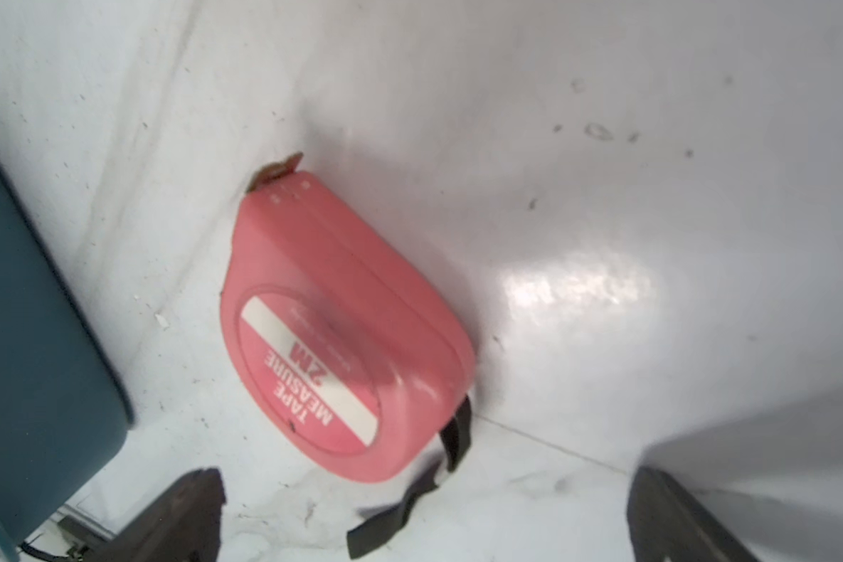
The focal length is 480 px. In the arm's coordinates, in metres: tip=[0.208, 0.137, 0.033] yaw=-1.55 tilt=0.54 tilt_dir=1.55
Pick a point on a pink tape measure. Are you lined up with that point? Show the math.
Pink tape measure: at (346, 341)
Going straight down, the gripper lands at: (461, 442)
Error right in the image ≈ -0.021 m
Error up in the image ≈ 0.025 m
Image right, in the arm's axes = (cos(yaw), sin(yaw)) = (cos(-1.55), sin(-1.55)) = (0.021, -1.000)
Image up, in the arm's axes = (-sin(yaw), cos(yaw)) = (1.000, 0.021)
Move = error right × image right + error up × image up = -0.021 × (0.021, -1.000) + 0.025 × (1.000, 0.021) = (0.025, 0.022) m
Target = tip + move = (0.208, 0.137) + (0.025, 0.022) = (0.233, 0.159) m
Length of the move = √(0.025² + 0.022²) = 0.033 m
Lined up (within 0.02 m)? 0.033 ≥ 0.02, so no
